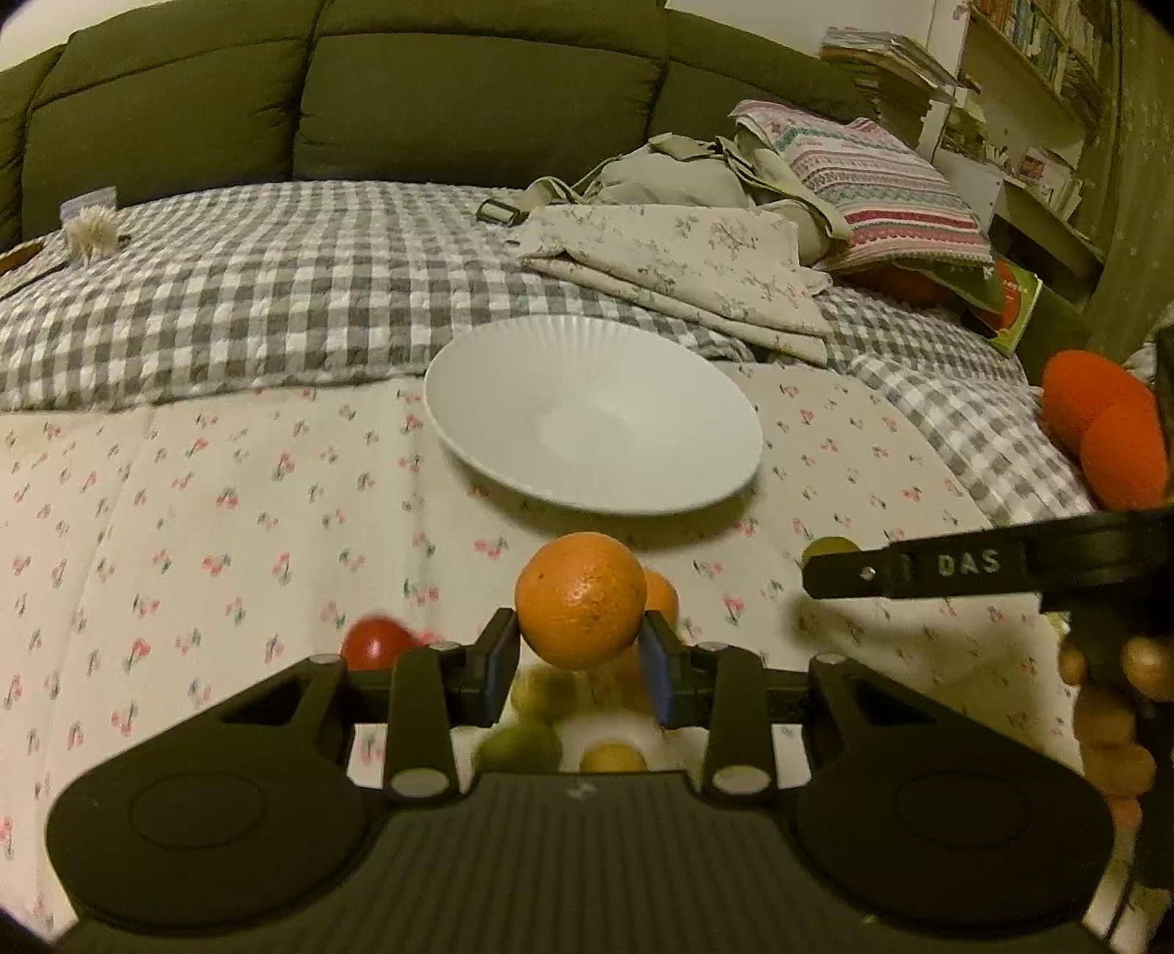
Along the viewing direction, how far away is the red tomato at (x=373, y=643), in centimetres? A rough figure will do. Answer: That's 19 centimetres.
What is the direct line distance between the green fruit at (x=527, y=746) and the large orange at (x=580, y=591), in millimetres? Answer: 80 millimetres
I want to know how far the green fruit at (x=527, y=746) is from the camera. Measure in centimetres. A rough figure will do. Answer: It's 18 centimetres away.
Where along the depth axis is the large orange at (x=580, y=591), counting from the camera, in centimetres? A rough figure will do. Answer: I'd estimate 14 centimetres.
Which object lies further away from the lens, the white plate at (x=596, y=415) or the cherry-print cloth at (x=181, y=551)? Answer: The white plate is farther.
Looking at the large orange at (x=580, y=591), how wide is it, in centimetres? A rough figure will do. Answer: Close to 4 centimetres.
